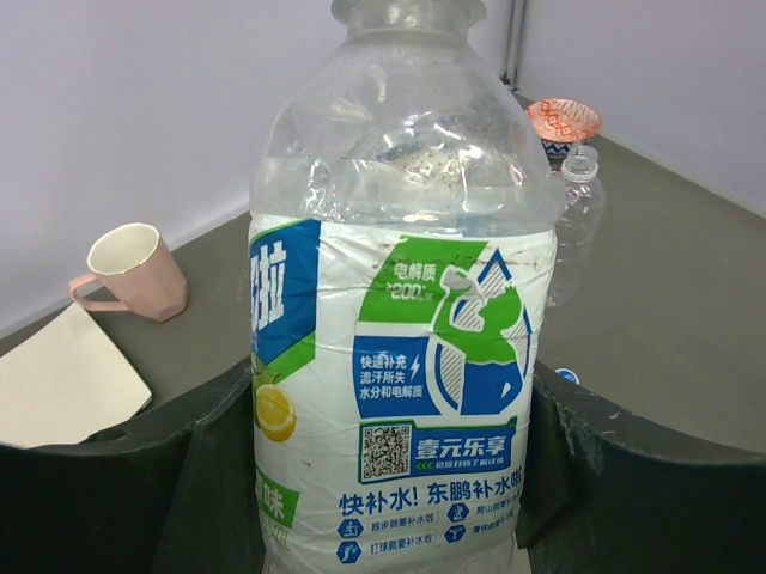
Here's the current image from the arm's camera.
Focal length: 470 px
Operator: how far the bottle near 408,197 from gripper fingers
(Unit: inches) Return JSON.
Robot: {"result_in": 3.0}
